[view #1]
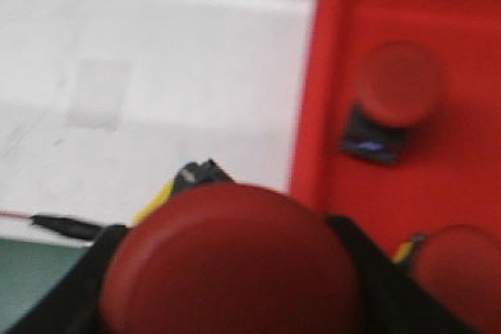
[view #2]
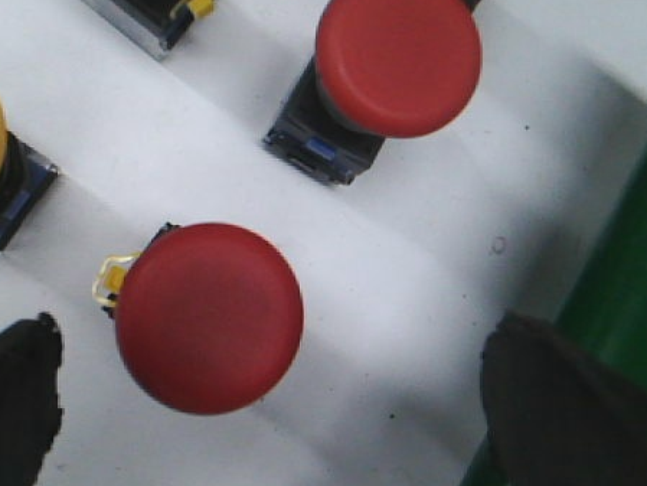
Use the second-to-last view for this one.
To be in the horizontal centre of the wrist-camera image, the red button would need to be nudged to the left.
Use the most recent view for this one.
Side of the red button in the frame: left.
